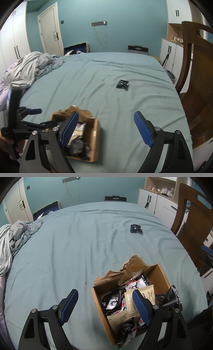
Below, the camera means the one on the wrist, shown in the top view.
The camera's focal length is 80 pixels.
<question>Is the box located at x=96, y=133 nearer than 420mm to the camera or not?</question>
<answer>Yes</answer>
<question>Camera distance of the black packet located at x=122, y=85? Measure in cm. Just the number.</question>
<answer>42.5</answer>
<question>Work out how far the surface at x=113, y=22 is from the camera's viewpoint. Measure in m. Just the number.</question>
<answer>1.250</answer>
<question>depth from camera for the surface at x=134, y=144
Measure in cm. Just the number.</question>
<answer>22.2</answer>
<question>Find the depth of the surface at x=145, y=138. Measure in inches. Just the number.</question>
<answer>2.8</answer>
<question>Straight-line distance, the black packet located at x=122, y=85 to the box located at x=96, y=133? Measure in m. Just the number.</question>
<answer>0.287</answer>
